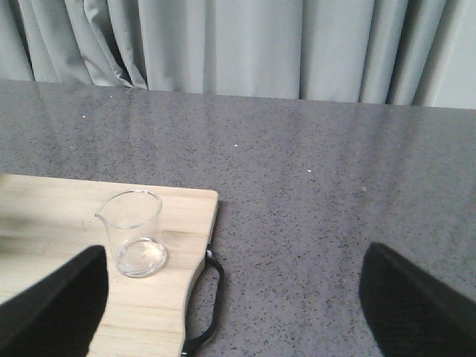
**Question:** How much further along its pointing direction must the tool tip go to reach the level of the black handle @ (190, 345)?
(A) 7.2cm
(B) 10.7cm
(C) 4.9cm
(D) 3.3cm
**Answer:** B

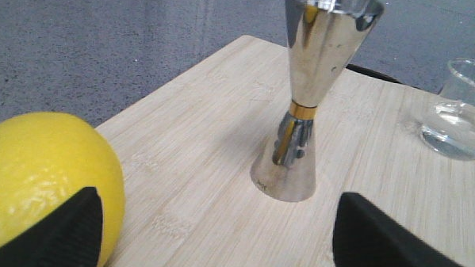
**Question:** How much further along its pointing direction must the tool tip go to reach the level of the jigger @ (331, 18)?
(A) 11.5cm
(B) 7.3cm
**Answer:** B

